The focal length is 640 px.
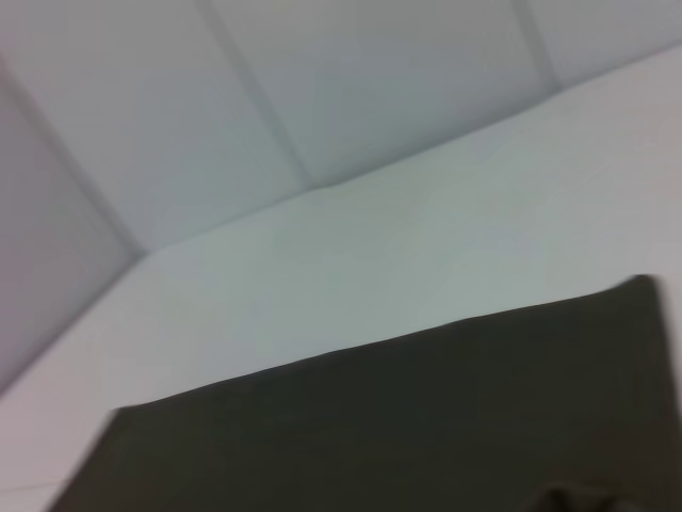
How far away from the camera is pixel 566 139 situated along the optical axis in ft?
2.355

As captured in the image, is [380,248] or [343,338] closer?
[343,338]

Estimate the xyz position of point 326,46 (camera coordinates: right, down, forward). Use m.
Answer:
(-0.028, -0.288, 0.884)

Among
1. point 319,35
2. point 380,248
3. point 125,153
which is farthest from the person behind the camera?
point 125,153

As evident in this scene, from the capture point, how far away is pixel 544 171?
671 millimetres

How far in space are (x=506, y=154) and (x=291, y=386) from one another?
0.397 meters

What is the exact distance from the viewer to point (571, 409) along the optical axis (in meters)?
0.367

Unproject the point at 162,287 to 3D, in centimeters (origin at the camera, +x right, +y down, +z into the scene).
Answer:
(-28.6, 4.7, 100.2)

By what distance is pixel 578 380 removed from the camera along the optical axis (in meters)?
0.384

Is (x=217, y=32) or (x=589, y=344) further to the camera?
(x=217, y=32)

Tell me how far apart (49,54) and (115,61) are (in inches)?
4.90

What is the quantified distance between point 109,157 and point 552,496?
3.275ft

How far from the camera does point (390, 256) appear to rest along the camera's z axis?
0.676m

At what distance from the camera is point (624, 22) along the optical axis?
0.775 meters

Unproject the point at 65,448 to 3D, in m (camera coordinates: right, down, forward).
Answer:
(-0.289, 0.196, 0.668)

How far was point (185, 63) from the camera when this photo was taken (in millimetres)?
971

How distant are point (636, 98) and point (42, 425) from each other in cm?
76.7

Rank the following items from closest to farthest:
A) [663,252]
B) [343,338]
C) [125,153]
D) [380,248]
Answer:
[663,252], [343,338], [380,248], [125,153]

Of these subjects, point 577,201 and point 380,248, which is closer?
point 577,201

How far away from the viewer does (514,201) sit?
0.644 meters

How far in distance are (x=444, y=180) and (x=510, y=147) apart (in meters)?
0.087

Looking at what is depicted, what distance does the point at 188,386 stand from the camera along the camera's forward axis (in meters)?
0.649

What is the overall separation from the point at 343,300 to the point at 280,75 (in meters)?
0.426
